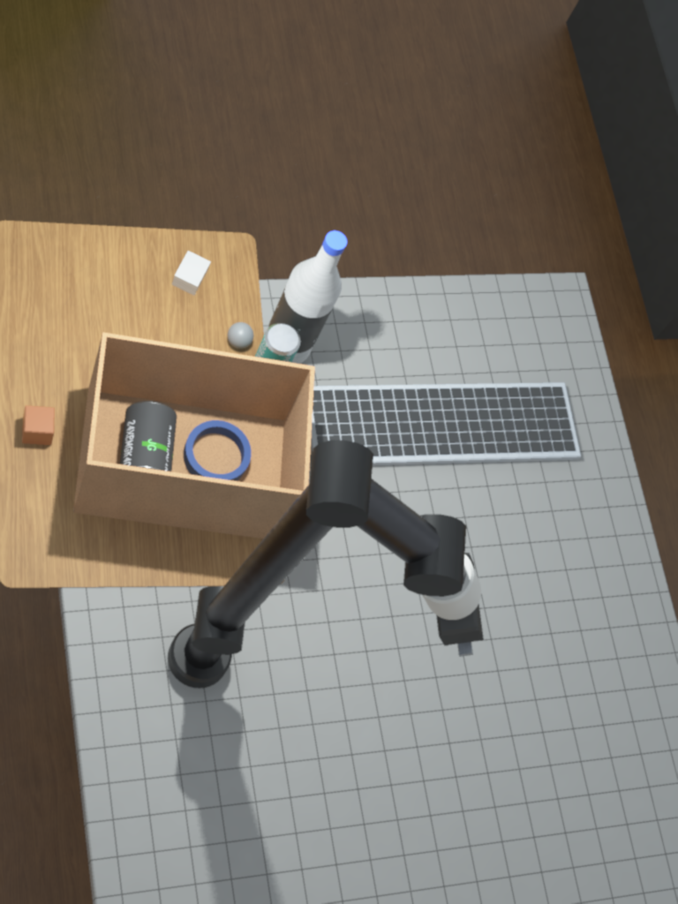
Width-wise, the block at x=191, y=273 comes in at 0.04 meters.
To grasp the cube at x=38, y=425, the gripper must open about 0.04 meters.
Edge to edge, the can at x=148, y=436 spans 0.07 meters.
